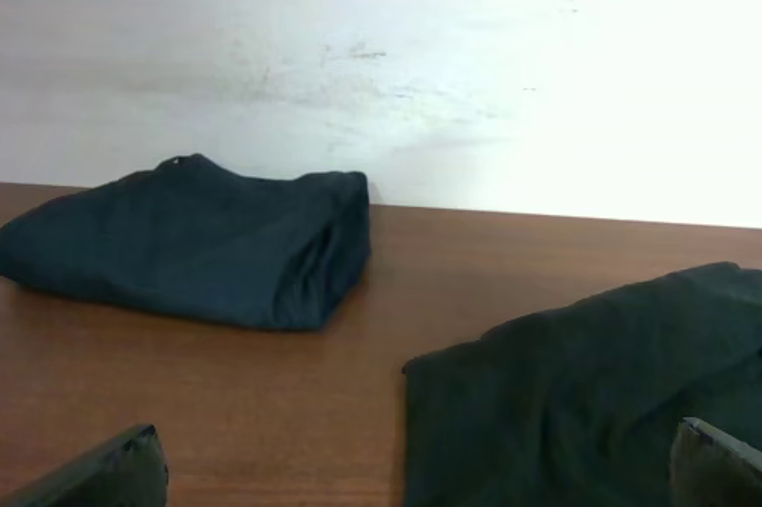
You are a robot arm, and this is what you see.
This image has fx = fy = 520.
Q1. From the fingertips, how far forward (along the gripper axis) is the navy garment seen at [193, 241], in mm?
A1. 318

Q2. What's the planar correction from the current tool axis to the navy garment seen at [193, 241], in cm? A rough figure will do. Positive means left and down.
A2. [19, 10]

